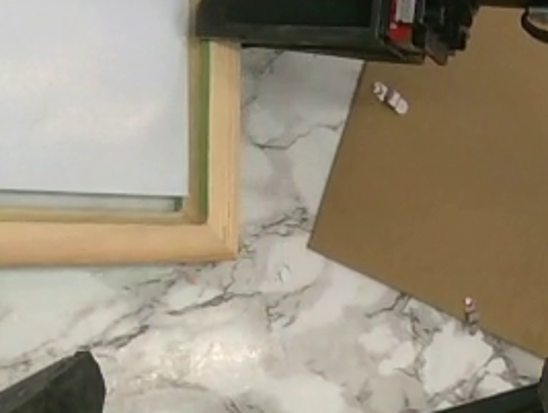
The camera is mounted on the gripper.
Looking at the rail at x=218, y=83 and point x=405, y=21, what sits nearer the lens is point x=405, y=21.
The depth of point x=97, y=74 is thirteen inches.
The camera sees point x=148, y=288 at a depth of fourteen inches.
